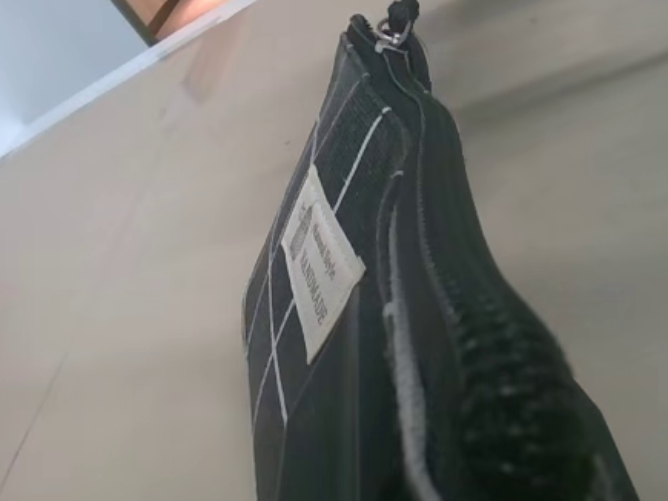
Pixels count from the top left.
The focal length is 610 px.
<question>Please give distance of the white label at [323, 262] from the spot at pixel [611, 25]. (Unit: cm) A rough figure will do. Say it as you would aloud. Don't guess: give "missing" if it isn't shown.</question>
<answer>twenty-two centimetres</answer>
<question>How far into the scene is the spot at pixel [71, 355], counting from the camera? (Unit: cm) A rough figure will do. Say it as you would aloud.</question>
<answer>thirty-six centimetres</answer>
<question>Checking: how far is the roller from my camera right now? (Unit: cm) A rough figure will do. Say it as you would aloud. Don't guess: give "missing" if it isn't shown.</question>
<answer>missing</answer>
